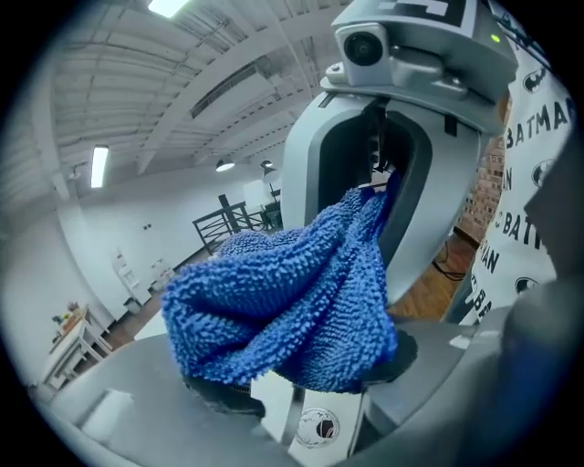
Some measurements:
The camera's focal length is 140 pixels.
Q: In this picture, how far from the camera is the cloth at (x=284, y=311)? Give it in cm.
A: 5.5 cm
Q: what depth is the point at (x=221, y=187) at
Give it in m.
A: 4.267 m
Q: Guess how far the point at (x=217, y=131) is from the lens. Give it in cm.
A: 269.7 cm
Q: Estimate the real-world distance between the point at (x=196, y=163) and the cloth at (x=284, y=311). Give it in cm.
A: 501.4 cm
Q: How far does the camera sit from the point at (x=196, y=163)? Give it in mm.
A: 3401 mm
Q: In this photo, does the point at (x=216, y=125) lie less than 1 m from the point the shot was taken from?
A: Nope
